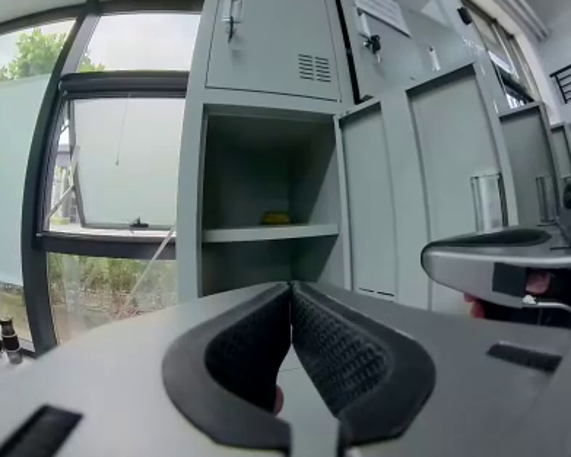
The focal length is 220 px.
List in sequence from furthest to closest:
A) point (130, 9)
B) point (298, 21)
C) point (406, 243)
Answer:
point (130, 9) > point (298, 21) > point (406, 243)

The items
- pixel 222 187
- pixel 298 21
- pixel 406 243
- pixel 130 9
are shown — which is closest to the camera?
pixel 406 243

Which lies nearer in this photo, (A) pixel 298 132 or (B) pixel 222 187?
(A) pixel 298 132

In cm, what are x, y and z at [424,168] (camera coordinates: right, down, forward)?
(19.8, -7.7, 27.5)

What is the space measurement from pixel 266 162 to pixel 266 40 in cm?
41.4

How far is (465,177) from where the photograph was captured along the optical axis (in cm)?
23.3

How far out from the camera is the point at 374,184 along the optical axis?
0.351 metres

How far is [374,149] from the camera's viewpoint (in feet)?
1.111

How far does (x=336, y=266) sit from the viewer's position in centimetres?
46.9

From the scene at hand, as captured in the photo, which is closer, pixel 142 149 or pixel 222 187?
pixel 222 187

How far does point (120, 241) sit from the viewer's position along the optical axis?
0.958 metres

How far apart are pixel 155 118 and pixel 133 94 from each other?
0.194m

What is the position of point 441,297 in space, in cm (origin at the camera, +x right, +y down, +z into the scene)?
(21.1, 10.4, 27.3)

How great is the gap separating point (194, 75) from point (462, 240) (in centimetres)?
42.9

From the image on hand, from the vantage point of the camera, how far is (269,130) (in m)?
0.449

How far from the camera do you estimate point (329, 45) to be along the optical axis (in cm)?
36.8

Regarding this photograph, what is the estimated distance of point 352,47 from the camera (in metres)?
0.359

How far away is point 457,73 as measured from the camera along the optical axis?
0.657ft

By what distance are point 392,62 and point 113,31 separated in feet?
5.603

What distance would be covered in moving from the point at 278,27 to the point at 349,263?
49.7 cm

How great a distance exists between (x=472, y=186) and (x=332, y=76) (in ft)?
1.081

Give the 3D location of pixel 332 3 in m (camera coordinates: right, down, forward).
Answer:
(0.122, -0.555, 0.367)

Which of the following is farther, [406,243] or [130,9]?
[130,9]
